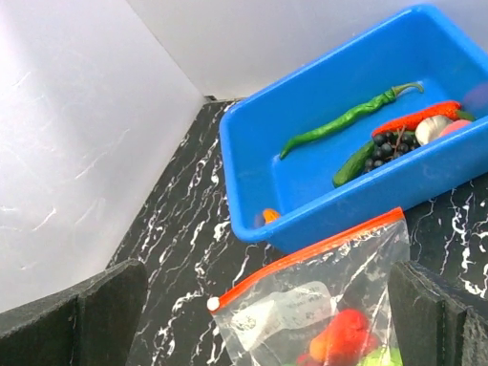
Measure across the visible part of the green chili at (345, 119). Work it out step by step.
Actual span ≈ 26.3 cm
Edge pixels: (283, 149), (418, 84)
Span in pixels = sqrt((418 - 283)^2 + (149 - 84)^2) = 150 px
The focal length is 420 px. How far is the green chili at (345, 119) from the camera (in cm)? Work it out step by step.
Distance = focal length * actual span / span in pixels = 420 * 26.3 / 150 = 73.6 cm
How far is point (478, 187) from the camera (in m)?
0.568
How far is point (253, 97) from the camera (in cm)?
71.7
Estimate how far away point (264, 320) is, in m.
0.496
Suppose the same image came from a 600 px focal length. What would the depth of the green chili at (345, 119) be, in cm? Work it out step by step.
Distance = focal length * actual span / span in pixels = 600 * 26.3 / 150 = 105.2 cm
